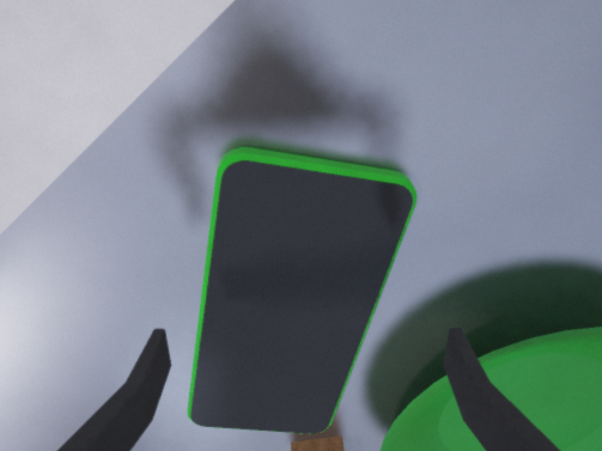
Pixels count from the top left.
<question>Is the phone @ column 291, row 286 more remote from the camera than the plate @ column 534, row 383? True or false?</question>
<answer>False.</answer>
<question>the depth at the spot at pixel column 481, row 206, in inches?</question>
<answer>7.6</answer>
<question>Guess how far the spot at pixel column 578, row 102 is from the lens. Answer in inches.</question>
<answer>6.8</answer>
